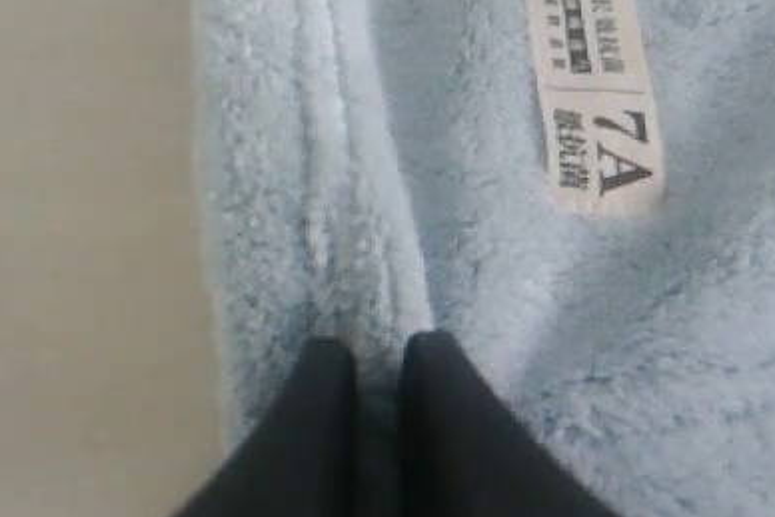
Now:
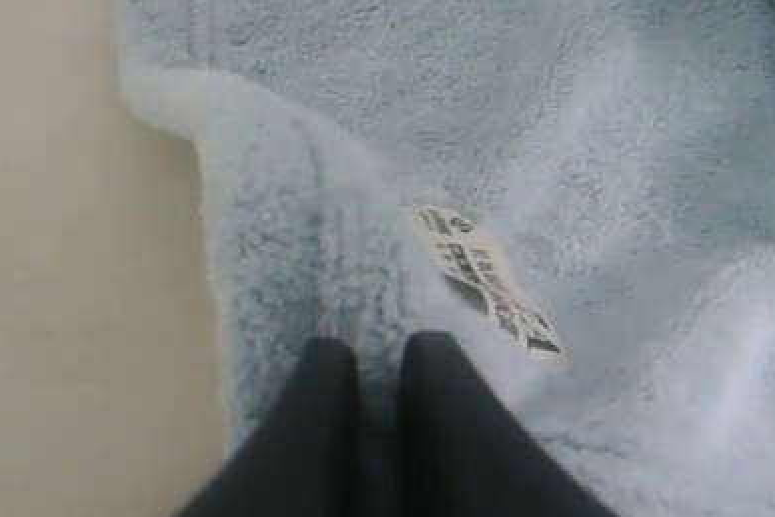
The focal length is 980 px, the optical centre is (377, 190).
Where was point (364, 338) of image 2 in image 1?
moved
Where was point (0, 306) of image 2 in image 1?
out of view
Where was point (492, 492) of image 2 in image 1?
on the gripper
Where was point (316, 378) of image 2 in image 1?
on the gripper
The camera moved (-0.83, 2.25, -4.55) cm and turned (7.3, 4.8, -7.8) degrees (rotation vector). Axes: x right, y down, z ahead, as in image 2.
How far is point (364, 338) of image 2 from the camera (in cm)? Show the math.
In image 1: it moved, so can't triangulate
Depth by eye ≈ 12.7 cm
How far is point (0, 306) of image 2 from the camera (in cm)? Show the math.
In image 1: out of view, so can't triangulate
Depth by eye ≈ 21.8 cm
